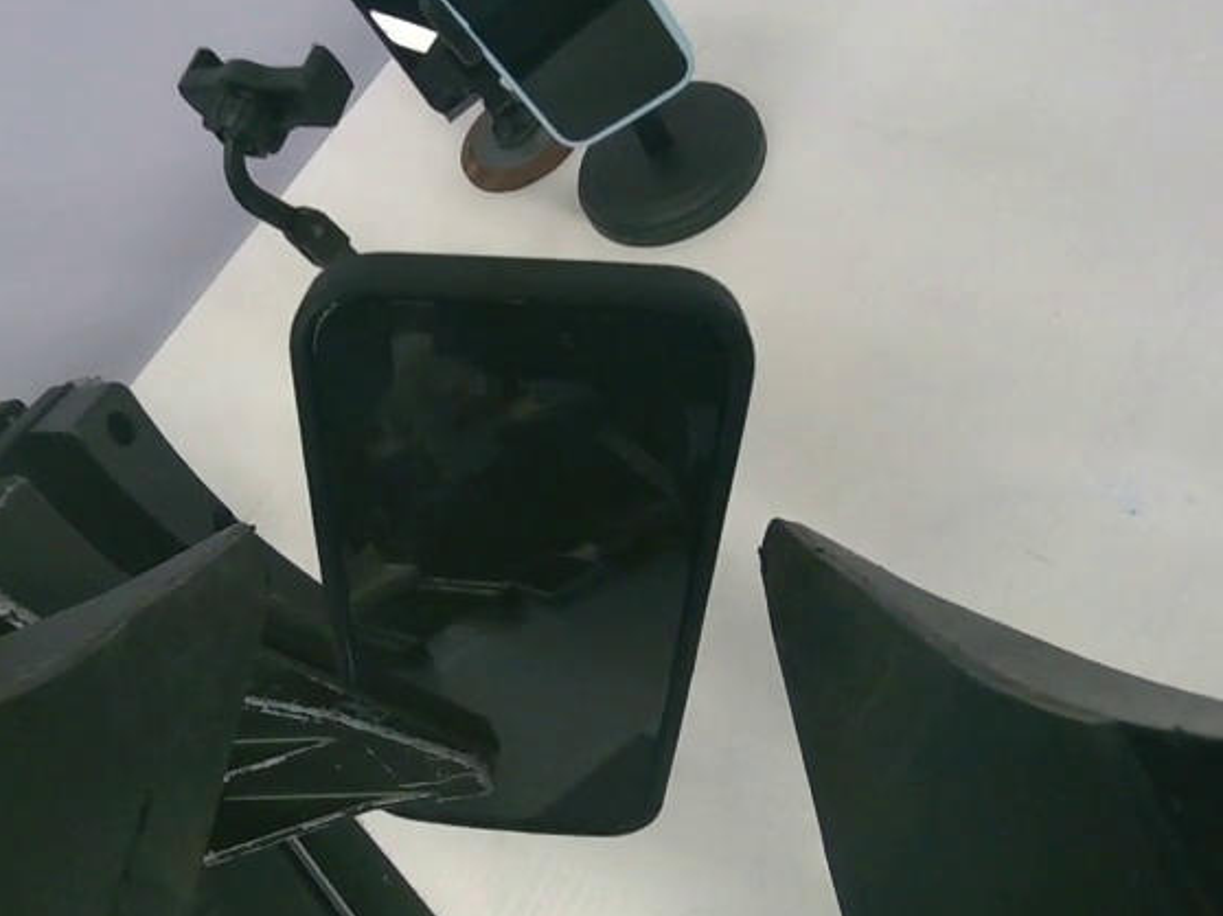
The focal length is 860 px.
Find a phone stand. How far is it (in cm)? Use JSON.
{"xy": [676, 174], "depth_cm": 48.2}
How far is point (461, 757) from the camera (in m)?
0.191
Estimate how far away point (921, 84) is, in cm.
45.3
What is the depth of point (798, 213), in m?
0.453
